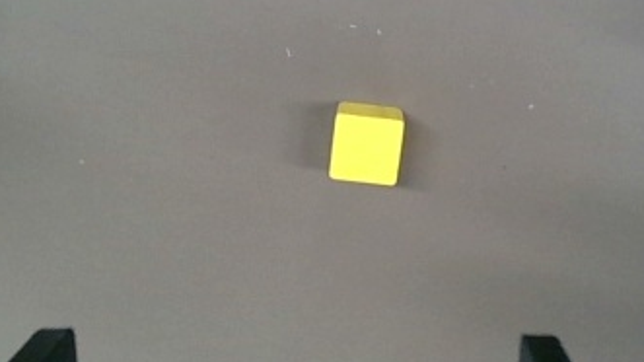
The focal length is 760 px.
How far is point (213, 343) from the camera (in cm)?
63.4
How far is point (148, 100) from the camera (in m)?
0.604
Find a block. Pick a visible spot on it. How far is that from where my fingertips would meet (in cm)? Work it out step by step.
Where the fingertips would meet: at (305, 353), depth ~ 16.4 cm
Block: at (370, 144), depth ~ 55.3 cm
Ahead = object depth - fingertip depth = 55.3 - 16.4 = 38.9 cm
Right of the fingertips ~ 2.2 cm
Down from the fingertips ~ -1.1 cm
Distance = sqrt(ahead**2 + right**2 + down**2) = sqrt(38.9**2 + 2.2**2 + (-1.1)**2) = 39.0 cm
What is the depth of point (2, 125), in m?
0.616
